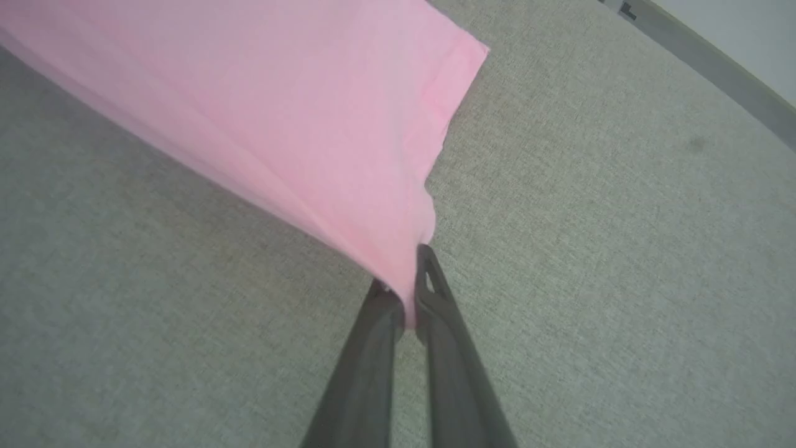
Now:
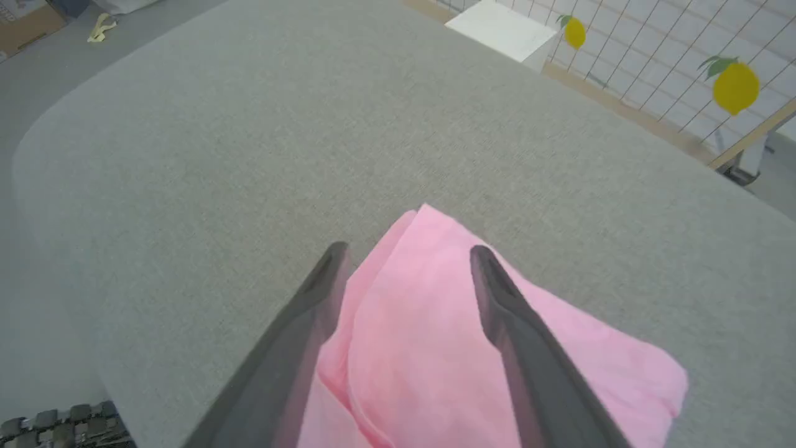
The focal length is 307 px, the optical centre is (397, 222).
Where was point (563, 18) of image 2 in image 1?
out of view
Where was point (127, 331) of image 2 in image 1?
out of view
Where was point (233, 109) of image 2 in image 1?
out of view
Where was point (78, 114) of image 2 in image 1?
out of view
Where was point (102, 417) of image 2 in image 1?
out of view
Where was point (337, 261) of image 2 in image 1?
moved
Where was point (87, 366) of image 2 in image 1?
out of view
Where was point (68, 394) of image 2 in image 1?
out of view
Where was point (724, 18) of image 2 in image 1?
out of view
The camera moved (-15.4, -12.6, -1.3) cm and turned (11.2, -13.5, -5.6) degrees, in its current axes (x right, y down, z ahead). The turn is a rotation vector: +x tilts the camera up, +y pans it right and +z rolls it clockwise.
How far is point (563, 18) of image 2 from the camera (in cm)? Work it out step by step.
Same point in image 1: out of view, so can't triangulate
Depth by eye ≈ 71.2 cm
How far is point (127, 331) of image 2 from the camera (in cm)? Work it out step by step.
Same point in image 1: out of view, so can't triangulate
Depth by eye ≈ 22.5 cm
